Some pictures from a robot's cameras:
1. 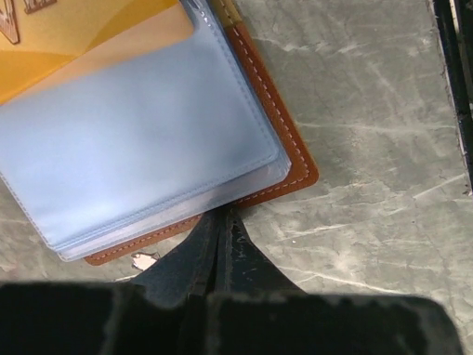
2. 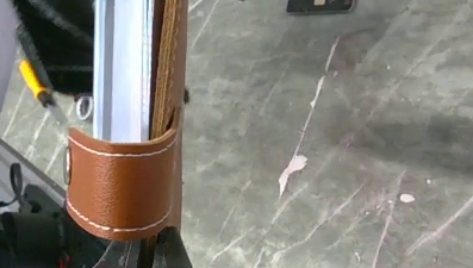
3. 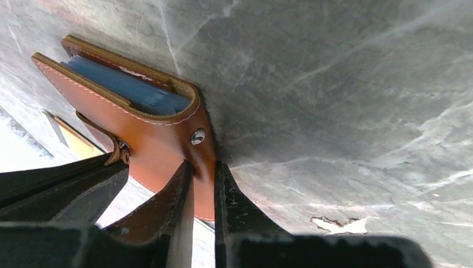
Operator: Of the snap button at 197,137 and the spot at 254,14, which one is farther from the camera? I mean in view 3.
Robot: The snap button at 197,137.
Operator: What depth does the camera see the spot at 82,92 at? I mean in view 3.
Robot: 12.5cm.
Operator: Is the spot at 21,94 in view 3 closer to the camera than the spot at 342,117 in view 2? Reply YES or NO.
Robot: YES.
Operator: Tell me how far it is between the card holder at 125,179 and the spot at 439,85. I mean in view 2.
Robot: 25.0cm.
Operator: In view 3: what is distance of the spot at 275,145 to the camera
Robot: 11.6cm.
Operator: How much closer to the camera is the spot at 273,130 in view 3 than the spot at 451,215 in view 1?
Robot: 2.9cm.
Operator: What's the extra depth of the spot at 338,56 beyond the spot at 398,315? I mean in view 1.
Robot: 8.3cm.
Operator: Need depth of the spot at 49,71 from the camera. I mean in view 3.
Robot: 12.6cm.
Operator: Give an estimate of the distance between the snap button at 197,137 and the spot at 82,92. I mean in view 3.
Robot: 4.9cm.
